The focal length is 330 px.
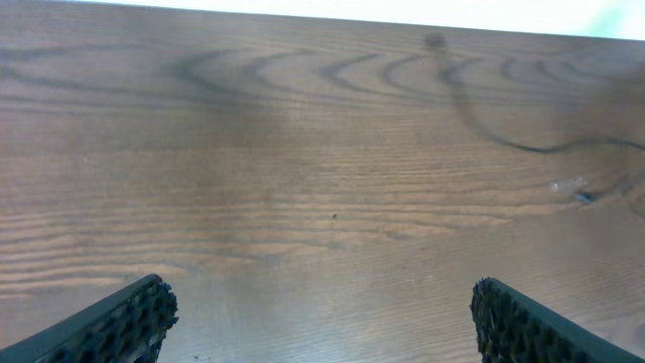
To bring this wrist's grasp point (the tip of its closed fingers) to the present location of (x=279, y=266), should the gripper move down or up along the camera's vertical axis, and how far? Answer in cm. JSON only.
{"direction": "down", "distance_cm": 6.2}

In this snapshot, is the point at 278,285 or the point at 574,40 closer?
the point at 278,285

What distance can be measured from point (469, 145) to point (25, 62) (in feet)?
1.913

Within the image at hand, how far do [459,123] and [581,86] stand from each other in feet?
1.066

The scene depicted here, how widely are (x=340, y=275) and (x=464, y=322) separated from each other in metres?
0.174

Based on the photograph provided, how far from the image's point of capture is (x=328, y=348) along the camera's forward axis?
36.1 cm

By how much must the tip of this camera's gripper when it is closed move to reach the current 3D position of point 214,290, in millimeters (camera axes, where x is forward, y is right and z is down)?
(252, -117, 82)

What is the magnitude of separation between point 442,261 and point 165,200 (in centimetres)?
35.0

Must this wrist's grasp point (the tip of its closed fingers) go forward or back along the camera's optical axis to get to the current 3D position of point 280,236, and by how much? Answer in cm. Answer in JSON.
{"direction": "forward", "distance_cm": 28.9}

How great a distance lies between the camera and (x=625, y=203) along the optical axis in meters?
0.562

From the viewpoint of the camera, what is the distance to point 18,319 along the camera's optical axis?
29.6 centimetres

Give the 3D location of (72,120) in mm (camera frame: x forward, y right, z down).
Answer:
(360, -281, -69)

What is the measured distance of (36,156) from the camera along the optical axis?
340 mm

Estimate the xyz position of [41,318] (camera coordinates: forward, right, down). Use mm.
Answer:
(301, -263, 126)

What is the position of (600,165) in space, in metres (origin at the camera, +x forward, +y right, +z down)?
(0.575, 0.488, -0.029)

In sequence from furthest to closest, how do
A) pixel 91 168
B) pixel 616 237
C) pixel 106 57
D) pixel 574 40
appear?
1. pixel 574 40
2. pixel 616 237
3. pixel 106 57
4. pixel 91 168

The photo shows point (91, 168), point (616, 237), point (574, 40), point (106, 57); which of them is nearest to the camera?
point (91, 168)

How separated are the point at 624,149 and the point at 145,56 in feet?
2.677

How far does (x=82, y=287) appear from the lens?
12.44 inches

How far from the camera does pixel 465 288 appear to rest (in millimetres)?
429

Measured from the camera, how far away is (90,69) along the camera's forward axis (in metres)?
0.383

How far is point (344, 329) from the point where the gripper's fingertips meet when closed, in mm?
308

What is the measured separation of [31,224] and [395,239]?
1.300ft

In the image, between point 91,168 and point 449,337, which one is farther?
point 449,337

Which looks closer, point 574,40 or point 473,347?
point 473,347

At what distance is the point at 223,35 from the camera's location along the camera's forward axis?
0.446m

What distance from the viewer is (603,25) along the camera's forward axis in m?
0.666
